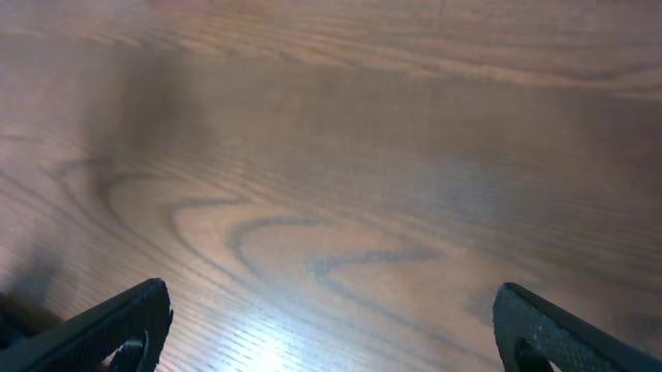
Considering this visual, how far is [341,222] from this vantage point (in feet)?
1.044

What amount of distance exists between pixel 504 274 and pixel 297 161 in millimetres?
217

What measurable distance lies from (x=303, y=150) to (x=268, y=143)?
0.044 meters

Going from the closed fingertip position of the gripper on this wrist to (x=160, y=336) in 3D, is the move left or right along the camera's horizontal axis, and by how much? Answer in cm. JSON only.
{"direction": "left", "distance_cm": 4.6}

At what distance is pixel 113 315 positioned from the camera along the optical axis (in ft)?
0.237

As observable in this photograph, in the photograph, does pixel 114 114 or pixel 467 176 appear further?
pixel 114 114

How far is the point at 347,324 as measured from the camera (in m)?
0.285

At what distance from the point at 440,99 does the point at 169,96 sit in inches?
13.47

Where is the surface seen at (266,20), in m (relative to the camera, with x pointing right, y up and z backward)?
(-0.082, 0.220, -0.446)

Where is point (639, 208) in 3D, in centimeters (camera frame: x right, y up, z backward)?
(24.1, -1.8, -25.7)

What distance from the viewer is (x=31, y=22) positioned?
0.612m

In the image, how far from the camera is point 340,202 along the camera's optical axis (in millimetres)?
326

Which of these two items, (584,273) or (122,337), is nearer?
(122,337)

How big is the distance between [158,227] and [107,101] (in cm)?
23.2

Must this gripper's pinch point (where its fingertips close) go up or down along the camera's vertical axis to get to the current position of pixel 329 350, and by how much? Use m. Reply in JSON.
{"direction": "down", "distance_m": 0.105}

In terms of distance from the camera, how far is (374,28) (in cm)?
39.1

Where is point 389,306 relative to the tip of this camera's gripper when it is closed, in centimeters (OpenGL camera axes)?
(5.2, -6.8, -18.6)

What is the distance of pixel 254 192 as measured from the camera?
1.167 ft

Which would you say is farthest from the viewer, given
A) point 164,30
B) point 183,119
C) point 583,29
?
point 164,30

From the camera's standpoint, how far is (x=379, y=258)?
297mm

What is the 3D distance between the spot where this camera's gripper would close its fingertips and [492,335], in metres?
0.218

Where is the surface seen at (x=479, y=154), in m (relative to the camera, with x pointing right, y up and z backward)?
(0.139, 0.027, -0.306)

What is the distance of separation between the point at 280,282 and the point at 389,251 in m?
0.105

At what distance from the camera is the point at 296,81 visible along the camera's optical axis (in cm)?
39.5

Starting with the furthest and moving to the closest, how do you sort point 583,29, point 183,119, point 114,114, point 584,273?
point 114,114
point 183,119
point 583,29
point 584,273

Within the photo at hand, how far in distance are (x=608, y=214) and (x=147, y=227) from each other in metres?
0.441
